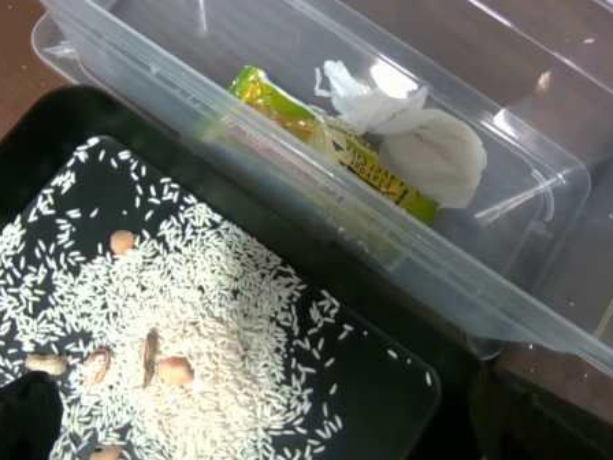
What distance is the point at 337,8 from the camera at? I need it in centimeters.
29.1
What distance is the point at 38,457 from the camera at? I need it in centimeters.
7.9
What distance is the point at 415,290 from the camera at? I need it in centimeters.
23.4
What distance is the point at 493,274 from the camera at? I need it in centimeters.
16.1
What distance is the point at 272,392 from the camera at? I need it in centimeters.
23.4
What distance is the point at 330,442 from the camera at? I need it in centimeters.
23.4
